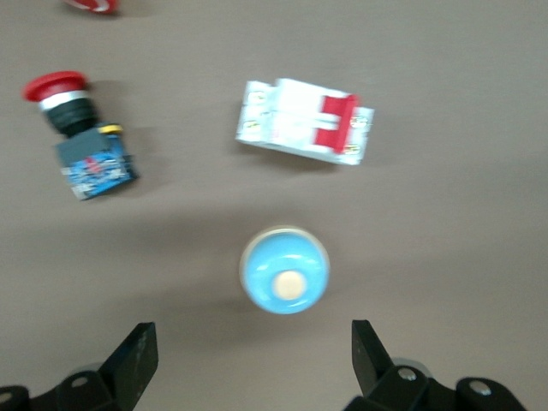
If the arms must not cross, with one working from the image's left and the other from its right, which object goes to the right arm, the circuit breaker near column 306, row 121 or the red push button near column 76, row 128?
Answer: The circuit breaker.
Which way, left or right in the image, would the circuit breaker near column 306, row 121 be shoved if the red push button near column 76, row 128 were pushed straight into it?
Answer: Right.
